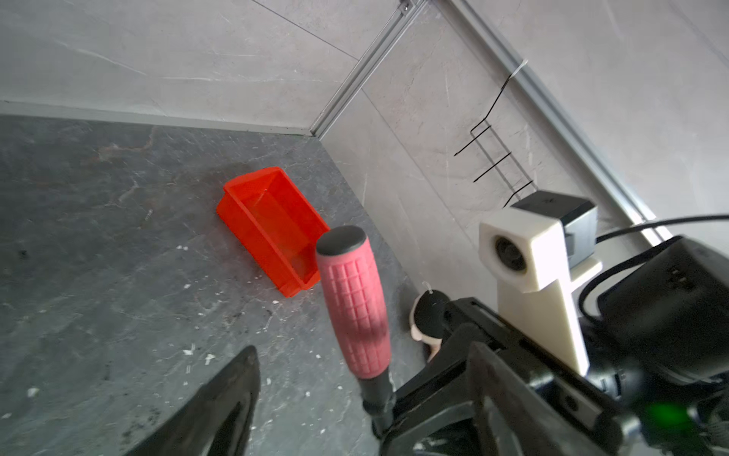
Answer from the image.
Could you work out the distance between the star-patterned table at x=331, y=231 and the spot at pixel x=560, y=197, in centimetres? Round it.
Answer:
not in this picture
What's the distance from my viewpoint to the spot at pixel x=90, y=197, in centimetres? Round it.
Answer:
31 centimeters
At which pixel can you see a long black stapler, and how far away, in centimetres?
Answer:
no long black stapler visible
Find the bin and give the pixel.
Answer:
x=253, y=233
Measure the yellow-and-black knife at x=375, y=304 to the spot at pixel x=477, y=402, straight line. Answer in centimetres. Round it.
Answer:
not visible
